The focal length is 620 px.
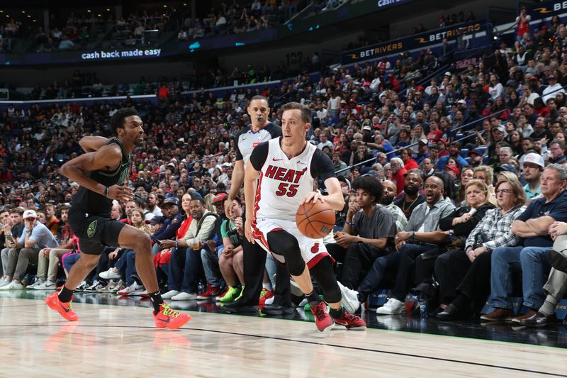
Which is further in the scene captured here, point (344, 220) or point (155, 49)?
point (155, 49)

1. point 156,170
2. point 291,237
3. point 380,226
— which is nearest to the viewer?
point 291,237

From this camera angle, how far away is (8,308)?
22.9ft

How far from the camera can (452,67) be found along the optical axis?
17.4 m

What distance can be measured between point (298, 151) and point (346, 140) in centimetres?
869

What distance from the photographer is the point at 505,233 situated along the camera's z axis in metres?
5.76

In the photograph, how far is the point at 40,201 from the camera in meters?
17.5

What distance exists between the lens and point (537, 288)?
17.2 ft

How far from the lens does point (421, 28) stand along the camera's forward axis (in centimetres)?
2177

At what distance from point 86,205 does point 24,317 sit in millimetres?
1535

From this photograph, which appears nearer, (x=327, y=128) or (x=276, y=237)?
(x=276, y=237)

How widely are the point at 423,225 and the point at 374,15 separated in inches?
731

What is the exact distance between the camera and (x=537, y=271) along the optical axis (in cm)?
525

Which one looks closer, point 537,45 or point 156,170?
point 537,45

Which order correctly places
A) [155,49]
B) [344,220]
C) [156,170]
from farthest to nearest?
1. [155,49]
2. [156,170]
3. [344,220]

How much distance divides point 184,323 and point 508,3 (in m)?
19.0

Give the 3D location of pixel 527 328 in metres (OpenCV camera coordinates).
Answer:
(1.98, 1.13, 5.07)

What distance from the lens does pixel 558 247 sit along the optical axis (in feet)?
16.4

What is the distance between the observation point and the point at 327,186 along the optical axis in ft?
15.7

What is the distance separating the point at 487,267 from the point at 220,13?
2686cm

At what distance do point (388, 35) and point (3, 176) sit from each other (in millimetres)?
17034

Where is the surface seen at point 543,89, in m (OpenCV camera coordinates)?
(5.00, -1.91, 11.99)

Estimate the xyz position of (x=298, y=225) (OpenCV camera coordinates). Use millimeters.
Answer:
(111, 263, 4539)
